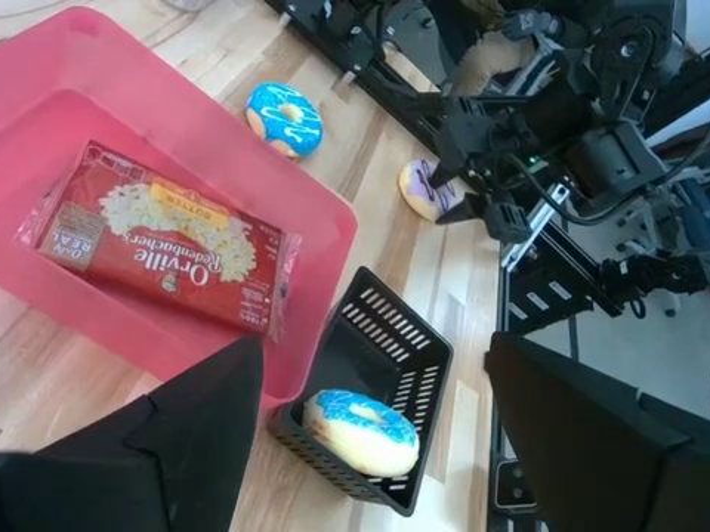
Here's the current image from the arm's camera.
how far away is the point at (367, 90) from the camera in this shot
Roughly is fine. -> roughly 658 mm
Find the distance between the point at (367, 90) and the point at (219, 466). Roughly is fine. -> roughly 643 mm
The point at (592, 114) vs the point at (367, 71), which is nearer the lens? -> the point at (592, 114)
